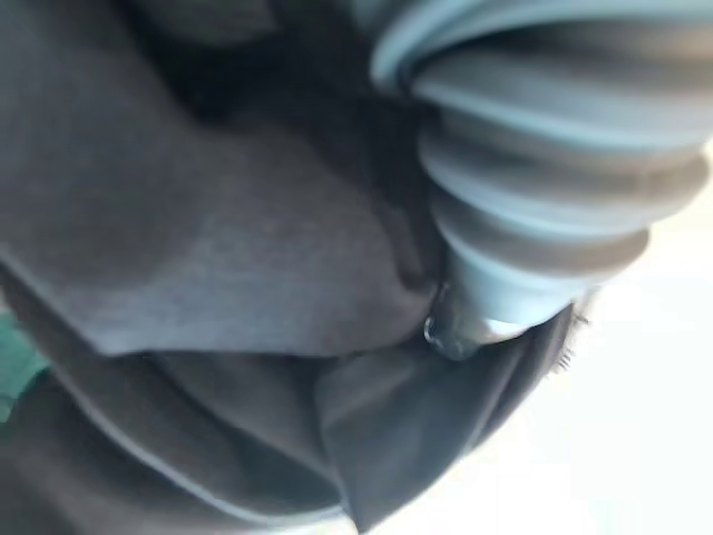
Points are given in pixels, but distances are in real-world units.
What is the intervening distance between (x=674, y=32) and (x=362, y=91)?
0.054m

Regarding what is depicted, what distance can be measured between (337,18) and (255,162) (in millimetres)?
33

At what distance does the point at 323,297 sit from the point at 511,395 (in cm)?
6.1

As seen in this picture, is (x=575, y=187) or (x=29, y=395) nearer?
(x=575, y=187)

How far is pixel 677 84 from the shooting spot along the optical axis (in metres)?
0.050

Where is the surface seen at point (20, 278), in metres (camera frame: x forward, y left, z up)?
(0.067, 0.070, 0.000)

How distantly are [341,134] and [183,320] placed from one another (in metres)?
0.053

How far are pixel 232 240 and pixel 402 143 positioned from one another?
44 mm

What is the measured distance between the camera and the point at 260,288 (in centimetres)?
7.1

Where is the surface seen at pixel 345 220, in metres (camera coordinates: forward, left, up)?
(0.071, 0.004, 0.012)

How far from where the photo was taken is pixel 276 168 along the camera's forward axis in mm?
65

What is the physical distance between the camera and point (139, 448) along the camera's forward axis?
7.7cm

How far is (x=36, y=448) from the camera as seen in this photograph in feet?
0.299

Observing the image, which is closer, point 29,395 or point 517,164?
point 517,164

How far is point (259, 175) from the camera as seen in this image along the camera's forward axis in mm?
64

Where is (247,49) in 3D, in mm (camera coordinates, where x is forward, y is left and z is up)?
(77, 27, 52)

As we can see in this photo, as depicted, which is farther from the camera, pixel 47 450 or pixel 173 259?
pixel 47 450

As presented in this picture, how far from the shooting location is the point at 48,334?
0.238 ft

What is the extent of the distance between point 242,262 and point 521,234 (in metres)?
0.057

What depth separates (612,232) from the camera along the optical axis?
0.065 meters

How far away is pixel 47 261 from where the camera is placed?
0.060m
